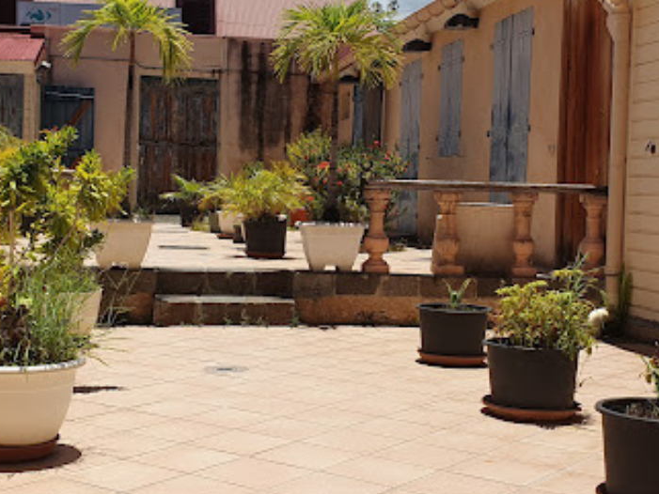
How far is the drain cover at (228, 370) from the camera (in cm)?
740.6
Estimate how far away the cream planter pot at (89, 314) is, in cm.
718.8
